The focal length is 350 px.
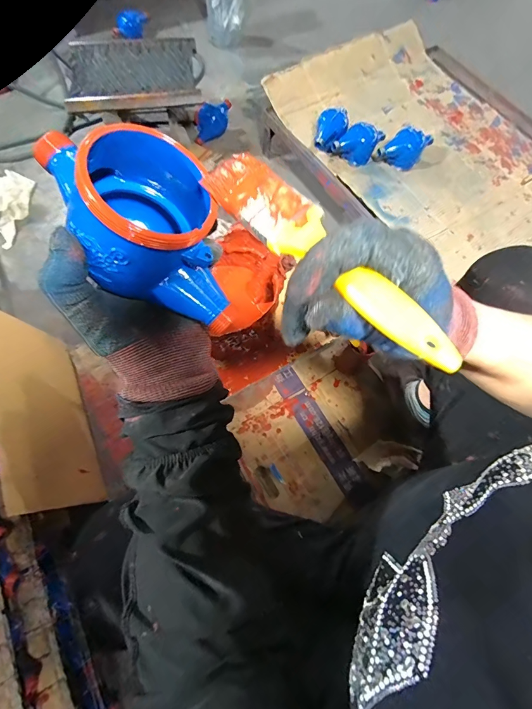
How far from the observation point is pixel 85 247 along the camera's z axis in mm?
208

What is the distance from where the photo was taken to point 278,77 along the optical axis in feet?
3.40

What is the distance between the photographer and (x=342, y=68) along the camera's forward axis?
1097mm

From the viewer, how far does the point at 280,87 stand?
104.1cm

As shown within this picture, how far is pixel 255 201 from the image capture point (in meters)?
0.20

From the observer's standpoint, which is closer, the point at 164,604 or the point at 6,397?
the point at 164,604

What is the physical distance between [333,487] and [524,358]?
55.2 cm

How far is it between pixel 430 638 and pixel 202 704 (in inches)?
5.05

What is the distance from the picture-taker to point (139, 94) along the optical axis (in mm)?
887

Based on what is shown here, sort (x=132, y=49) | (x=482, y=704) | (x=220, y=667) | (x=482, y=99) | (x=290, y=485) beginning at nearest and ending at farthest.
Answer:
(x=482, y=704) → (x=220, y=667) → (x=290, y=485) → (x=132, y=49) → (x=482, y=99)

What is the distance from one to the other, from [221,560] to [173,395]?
4.45 inches

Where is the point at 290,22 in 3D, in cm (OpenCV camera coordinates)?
(10.5, -142.5, 151.1)

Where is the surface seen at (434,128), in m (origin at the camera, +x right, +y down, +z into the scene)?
(0.513, -0.690, 1.074)

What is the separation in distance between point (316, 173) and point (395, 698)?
1.05 metres

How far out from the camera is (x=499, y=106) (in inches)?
43.66

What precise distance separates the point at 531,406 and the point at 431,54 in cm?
143.2

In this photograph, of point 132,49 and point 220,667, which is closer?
point 220,667

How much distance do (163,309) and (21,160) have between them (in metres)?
1.20

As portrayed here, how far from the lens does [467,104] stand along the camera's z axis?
112.1cm

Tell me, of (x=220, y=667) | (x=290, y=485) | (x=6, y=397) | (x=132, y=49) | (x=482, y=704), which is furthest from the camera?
(x=132, y=49)

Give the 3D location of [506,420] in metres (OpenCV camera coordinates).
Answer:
(0.267, 0.073, 0.391)

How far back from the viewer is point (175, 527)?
228 mm

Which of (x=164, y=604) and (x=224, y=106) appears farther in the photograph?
(x=224, y=106)
